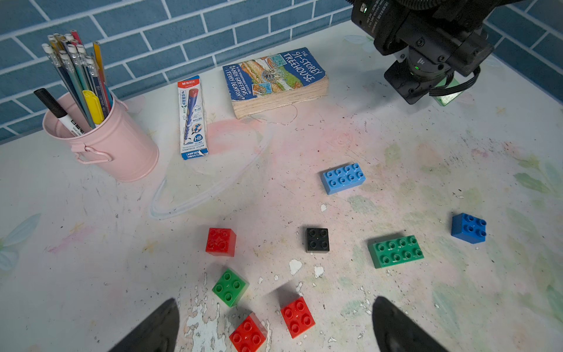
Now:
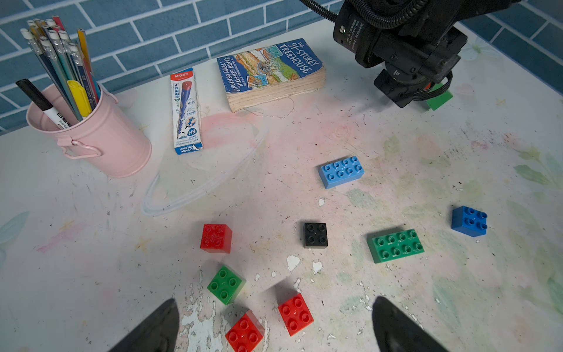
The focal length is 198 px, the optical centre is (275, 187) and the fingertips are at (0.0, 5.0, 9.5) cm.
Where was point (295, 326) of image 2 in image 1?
[297, 328]
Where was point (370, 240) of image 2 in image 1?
[371, 246]
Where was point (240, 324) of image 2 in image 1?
[244, 326]
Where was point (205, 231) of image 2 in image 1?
[210, 235]
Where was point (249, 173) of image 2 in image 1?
[253, 178]
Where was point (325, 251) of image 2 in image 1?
[326, 256]
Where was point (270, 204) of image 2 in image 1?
[273, 209]
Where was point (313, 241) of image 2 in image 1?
[314, 246]
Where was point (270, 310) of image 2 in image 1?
[272, 313]
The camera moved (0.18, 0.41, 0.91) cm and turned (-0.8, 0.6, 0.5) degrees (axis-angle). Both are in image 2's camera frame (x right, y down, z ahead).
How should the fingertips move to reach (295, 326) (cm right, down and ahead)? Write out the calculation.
Match in image 1: (297, 328)
Lens distortion: small
Without the rotation = (297, 328) rotated by (0.8, -0.6, -0.5) degrees = (296, 324)
Parallax in y = 324 − 326 = -2 px, too small to triangulate
Estimated depth ≈ 22.7 cm
Right of the camera ≈ 2.4 cm
Down from the camera ≈ 14.8 cm
From the fingertips = (right, down, depth) − fingertips = (2.4, 14.8, 22.7) − (0.0, 5.0, 9.5) = (2.4, 9.8, 13.2) cm
Between the fingers? no
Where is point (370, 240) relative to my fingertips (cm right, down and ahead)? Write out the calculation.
Match in image 1: (371, 246)
Lens distortion: small
Without the rotation = (371, 246) rotated by (0.8, -0.6, -0.5) degrees = (369, 242)
Parallax in y = 242 − 240 = 2 px, too small to triangulate
Estimated depth ≈ 28.4 cm
Right of the camera ≈ 13.7 cm
Down from the camera ≈ 7.1 cm
From the fingertips = (right, down, depth) − fingertips = (13.7, 7.1, 28.4) − (0.0, 5.0, 9.5) = (13.7, 2.1, 18.9) cm
Between the fingers? no
